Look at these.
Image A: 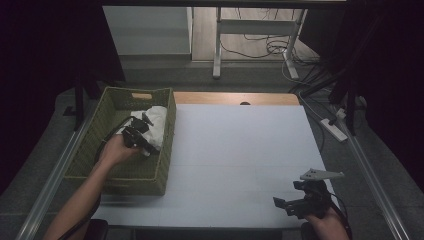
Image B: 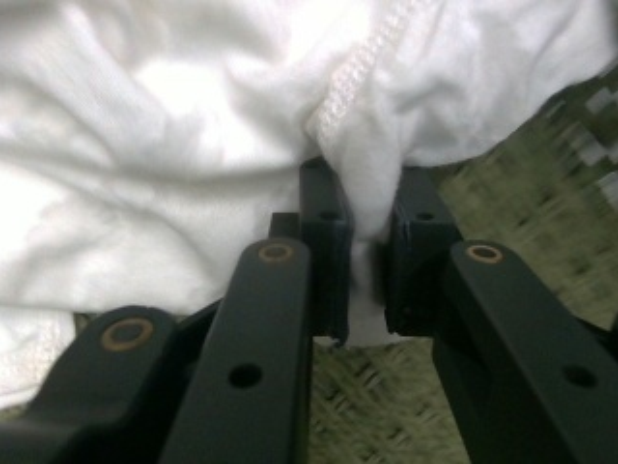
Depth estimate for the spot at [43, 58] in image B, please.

7.9 cm

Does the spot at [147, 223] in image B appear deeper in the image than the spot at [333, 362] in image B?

no

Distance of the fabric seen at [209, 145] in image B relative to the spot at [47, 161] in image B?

3.4 cm

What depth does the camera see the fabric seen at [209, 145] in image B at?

9.0 cm

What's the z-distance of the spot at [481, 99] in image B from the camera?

8.6 cm

